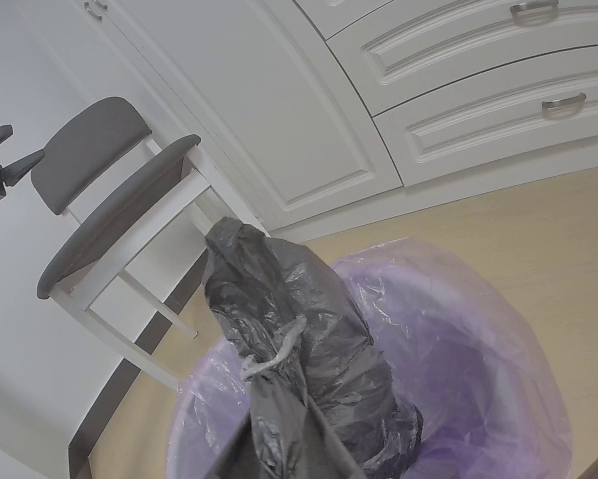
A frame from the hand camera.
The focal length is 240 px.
(1) Along the viewing direction, how far away is point (421, 165)?
Solution: I'd estimate 51.1 centimetres.
(2) What's the distance to point (77, 240) from the camera position?
Solution: 27.4 centimetres or so.
(3) What distance separates point (342, 97) from the camera?
Solution: Looks like 47.9 centimetres.
(4) How far away from the viewer does point (145, 457) sit?
Solution: 38.9 centimetres or so.
(5) Point (175, 253) vs point (110, 302): how much deeper into the scene is the first?
Solution: Point (175, 253) sits 28.4 centimetres further back.
(6) Measure how far point (77, 240) and point (342, 97) are from each other.
Solution: That's roughly 56.1 centimetres.
(7) Quick one: depth of point (232, 70)?
Solution: I'd say 50.3 centimetres.
(8) Point (421, 165) is how far from point (232, 70)?
Solution: Just about 49.1 centimetres.
